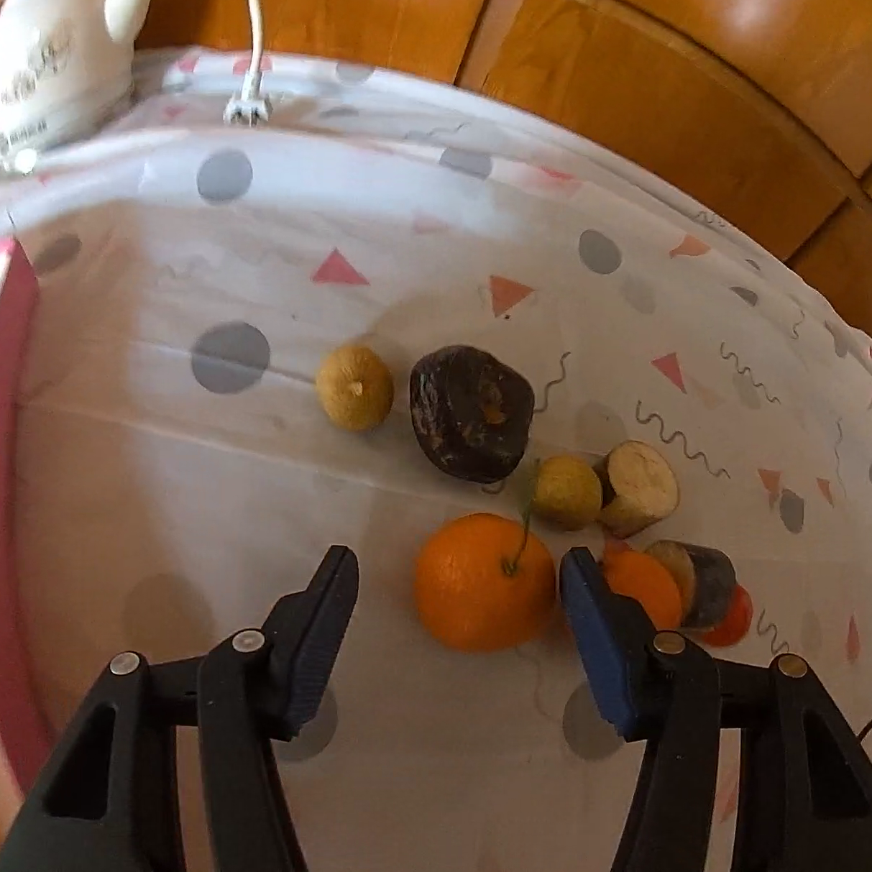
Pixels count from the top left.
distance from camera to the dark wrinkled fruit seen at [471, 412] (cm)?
14.2cm
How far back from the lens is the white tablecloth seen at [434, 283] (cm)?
19.9cm
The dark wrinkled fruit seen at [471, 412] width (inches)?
1.7in
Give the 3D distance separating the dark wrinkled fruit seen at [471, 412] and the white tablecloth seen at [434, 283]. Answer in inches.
3.4in
